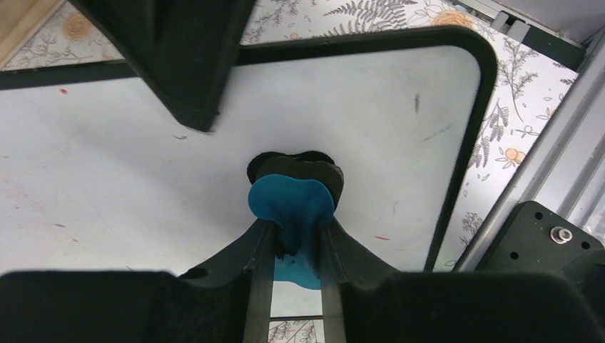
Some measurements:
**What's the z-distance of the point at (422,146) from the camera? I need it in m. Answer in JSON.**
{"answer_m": 0.129}

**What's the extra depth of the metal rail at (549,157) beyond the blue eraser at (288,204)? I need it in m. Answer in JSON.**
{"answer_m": 0.148}

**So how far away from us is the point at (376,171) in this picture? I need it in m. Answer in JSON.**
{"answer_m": 0.140}

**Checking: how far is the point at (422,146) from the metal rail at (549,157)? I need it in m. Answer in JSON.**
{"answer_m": 0.216}

